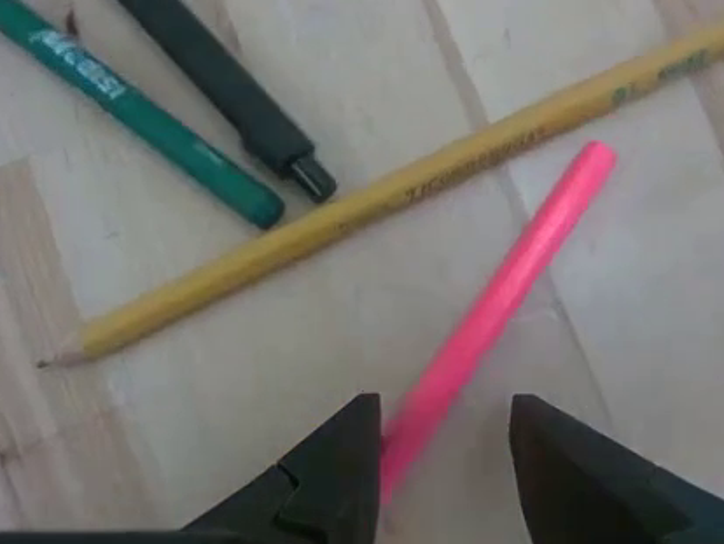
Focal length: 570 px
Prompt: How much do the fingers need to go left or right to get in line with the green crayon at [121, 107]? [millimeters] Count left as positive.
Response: 66

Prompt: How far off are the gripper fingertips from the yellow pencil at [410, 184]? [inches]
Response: 2

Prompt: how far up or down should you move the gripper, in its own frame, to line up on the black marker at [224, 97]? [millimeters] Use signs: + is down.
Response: -57

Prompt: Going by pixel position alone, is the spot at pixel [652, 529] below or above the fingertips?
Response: below

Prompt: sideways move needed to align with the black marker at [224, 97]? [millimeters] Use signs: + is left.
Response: 45

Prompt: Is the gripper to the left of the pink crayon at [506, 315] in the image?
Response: yes

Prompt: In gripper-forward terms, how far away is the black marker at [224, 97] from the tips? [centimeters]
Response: 3

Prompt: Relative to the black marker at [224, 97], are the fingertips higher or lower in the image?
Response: lower

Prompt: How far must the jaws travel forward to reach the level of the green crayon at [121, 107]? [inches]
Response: 1

